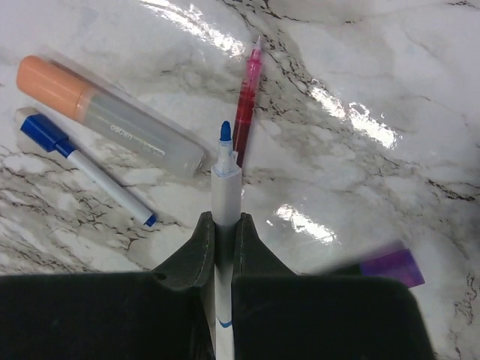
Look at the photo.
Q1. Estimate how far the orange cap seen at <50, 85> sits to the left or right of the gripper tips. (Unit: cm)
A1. Probably 10.5 centimetres to the left.

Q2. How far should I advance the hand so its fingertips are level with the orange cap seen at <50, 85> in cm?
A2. 7.2 centimetres in the pointing direction.

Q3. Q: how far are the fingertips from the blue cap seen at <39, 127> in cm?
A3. My estimate: 14.0 centimetres.

